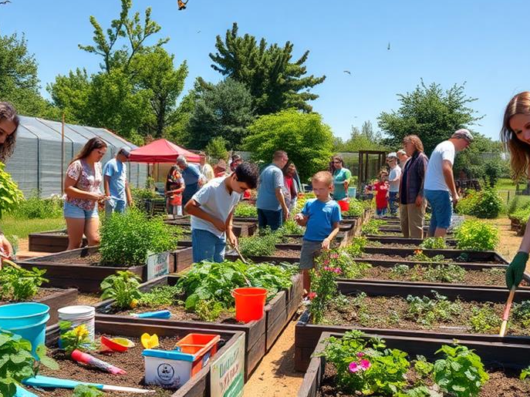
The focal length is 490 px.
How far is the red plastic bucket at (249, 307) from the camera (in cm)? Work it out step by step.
Edges: (248, 287), (248, 323)
Real span ≈ 26.6 cm
Span in pixels = 323 − 287 = 36 px
Distance from the camera = focal length × real span ÷ span in pixels = 490 × 26.6 ÷ 36 = 362.1 cm
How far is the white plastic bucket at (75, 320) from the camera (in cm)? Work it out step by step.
Edges: (58, 320), (95, 320)
Real span ≈ 22.8 cm
Span in pixels = 95 − 58 = 37 px
Distance from the camera = focal length × real span ÷ span in pixels = 490 × 22.8 ÷ 37 = 301.9 cm
